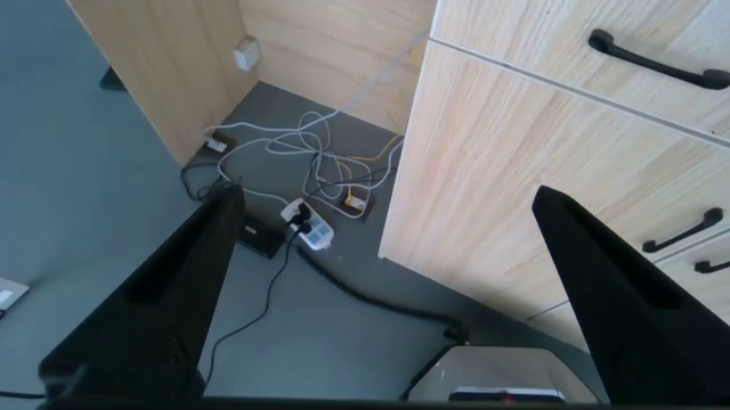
(1) between the spot at (428, 56) and the spot at (375, 367) which is further from camera
Solution: the spot at (375, 367)
(2) Depth estimate for the spot at (297, 64), please.
Solution: 46.0 inches
(3) Estimate the true distance between the spot at (451, 191) and the spot at (242, 146).
Solution: 30.3 inches
(4) Is the spot at (451, 191) further back in the scene than the spot at (316, 338)? (Y/N)
Solution: N
(5) does the spot at (242, 146) exceed 30 inches in distance from the camera
(Y/N)
Solution: Y
(6) From the camera, how far is the spot at (192, 147)?
Solution: 45.1 inches
(7) Based on this photo, what's the distance between the spot at (297, 64) and the spot at (428, 56)?
Solution: 32.0 inches
